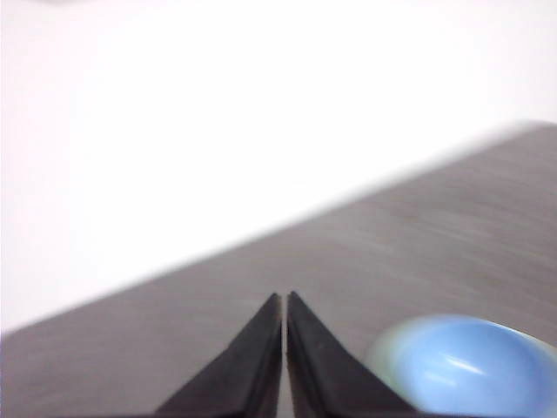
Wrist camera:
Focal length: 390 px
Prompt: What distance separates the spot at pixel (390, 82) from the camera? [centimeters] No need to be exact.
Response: 82 cm.

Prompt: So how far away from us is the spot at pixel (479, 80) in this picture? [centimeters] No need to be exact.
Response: 92 cm.

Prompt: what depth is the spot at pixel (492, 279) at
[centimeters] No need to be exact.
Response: 57 cm.

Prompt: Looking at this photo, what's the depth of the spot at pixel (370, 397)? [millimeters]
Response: 70 mm.

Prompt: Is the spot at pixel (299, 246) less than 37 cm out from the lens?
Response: No.

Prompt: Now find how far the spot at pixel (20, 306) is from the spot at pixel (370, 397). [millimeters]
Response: 760 mm.

